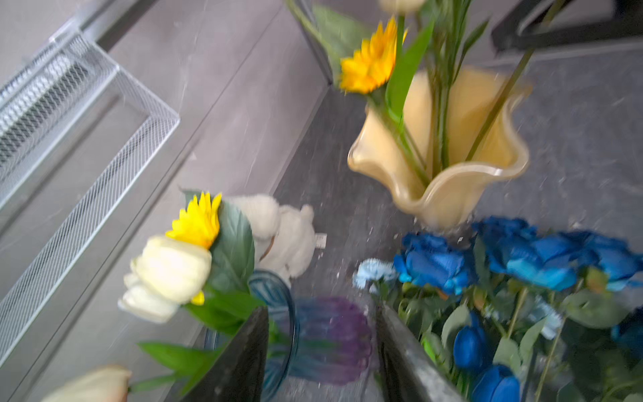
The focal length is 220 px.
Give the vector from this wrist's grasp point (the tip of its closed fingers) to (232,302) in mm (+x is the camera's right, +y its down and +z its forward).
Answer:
(-77, 38, 98)

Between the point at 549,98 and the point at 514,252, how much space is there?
32.2cm

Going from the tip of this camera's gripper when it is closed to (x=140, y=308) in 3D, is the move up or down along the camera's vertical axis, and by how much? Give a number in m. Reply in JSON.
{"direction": "down", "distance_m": 0.030}

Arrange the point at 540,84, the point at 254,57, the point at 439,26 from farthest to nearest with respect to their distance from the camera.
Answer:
the point at 254,57 → the point at 540,84 → the point at 439,26

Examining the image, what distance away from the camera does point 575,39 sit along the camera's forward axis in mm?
119

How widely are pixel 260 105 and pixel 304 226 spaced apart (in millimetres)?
326

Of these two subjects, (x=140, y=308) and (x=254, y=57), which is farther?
(x=254, y=57)

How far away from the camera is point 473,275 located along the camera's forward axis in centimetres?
26.6

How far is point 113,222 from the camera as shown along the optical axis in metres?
0.393

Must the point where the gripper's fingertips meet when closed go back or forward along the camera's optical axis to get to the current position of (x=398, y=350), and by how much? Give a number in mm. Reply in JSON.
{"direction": "back", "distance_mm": 27}

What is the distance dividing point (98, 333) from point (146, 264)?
16.91 inches

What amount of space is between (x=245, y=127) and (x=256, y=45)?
18.4 cm

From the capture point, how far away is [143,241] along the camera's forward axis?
42.8 centimetres

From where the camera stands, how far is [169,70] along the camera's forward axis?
416 mm

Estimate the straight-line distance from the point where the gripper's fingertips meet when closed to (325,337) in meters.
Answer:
0.207

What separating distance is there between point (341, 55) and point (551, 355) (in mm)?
376

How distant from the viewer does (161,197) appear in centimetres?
43.9

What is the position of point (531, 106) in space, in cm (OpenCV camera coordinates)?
(36.2, -13.8, 38.6)

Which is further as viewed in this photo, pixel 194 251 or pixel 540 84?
pixel 540 84

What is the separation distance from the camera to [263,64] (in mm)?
560

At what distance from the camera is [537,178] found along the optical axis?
33.5 centimetres

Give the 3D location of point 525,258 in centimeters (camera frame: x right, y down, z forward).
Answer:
(19.8, 6.0, 21.7)

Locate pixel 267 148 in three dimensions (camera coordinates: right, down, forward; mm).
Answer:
(-144, -110, 605)

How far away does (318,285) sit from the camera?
42.1 cm

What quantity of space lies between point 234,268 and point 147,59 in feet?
1.312

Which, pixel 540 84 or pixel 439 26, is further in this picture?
pixel 540 84

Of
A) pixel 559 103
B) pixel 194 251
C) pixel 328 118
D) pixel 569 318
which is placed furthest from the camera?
pixel 328 118
